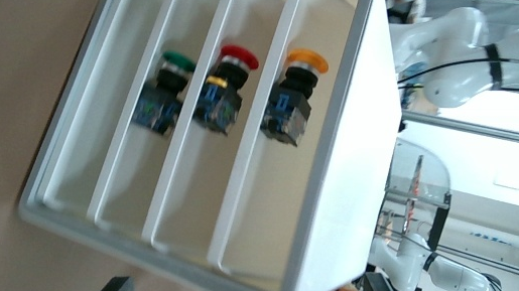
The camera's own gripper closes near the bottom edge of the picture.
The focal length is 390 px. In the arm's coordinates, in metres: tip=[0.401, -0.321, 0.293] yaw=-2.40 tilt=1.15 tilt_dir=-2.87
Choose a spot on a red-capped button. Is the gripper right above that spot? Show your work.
Red-capped button: at (223, 87)
Going straight down, the gripper lands: left of the picture
Error right in the picture ≈ 0.171 m
Error up in the picture ≈ 0.003 m
Picture right, in the arm's axes = (cos(yaw), sin(yaw)) = (cos(-2.40), sin(-2.40)) = (-0.737, -0.675)
Picture up, in the arm's axes = (-sin(yaw), cos(yaw)) = (0.675, -0.737)
Move = error right × picture right + error up × picture up = 0.171 × (-0.737, -0.675) + 0.003 × (0.675, -0.737) = (-0.124, -0.118) m
Goal = tip + move = (0.401, -0.321) + (-0.124, -0.118) = (0.277, -0.439) m
Distance to move = √((-0.124)² + (-0.118)²) = 0.171 m
Lined up (within 0.02 m)? 0.171 ≥ 0.02, so no
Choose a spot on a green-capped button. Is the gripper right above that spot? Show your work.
Green-capped button: at (165, 90)
Going straight down, the gripper lands: left of the picture
Error right in the picture ≈ 0.170 m
Error up in the picture ≈ -0.011 m
Picture right, in the arm's axes = (cos(yaw), sin(yaw)) = (cos(-2.40), sin(-2.40)) = (-0.737, -0.675)
Picture up, in the arm's axes = (-sin(yaw), cos(yaw)) = (0.675, -0.737)
Move = error right × picture right + error up × picture up = 0.170 × (-0.737, -0.675) + (-0.011) × (0.675, -0.737) = (-0.133, -0.107) m
Goal = tip + move = (0.401, -0.321) + (-0.133, -0.107) = (0.268, -0.428) m
Distance to move = √((-0.133)² + (-0.107)²) = 0.171 m
Lined up (within 0.02 m)? 0.171 ≥ 0.02, so no
